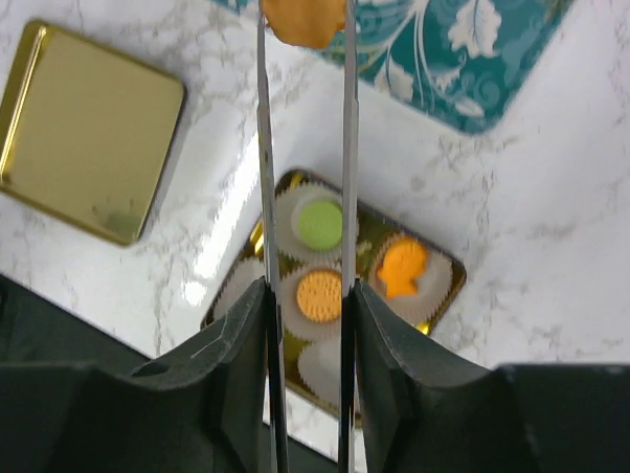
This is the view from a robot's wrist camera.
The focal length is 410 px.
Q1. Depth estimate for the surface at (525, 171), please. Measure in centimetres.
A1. About 35.4 centimetres

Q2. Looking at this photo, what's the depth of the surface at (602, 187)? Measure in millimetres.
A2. About 348 millimetres

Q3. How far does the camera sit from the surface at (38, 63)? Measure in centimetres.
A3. About 39.9 centimetres

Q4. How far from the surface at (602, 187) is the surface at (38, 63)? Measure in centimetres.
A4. About 53.9 centimetres

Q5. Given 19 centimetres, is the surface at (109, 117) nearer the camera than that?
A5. No

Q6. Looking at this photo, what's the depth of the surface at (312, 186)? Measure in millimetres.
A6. About 347 millimetres

